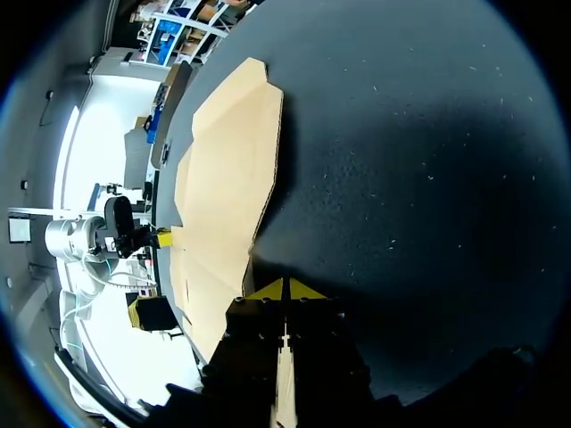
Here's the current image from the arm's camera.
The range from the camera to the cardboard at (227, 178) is 153mm.
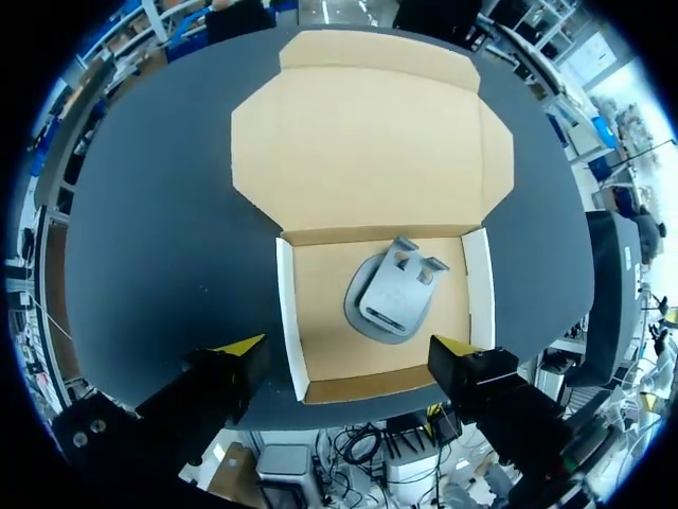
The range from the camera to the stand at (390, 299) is 205mm.
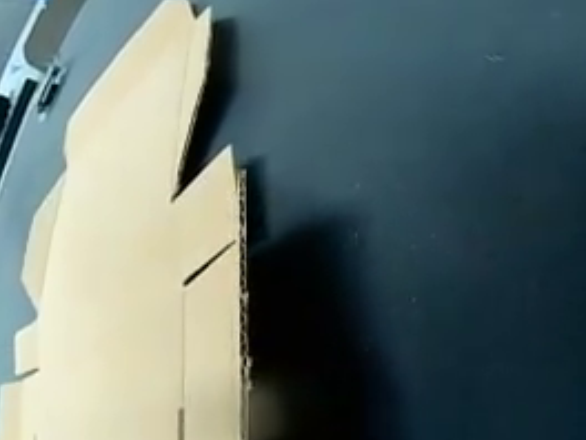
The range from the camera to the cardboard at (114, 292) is 217mm.
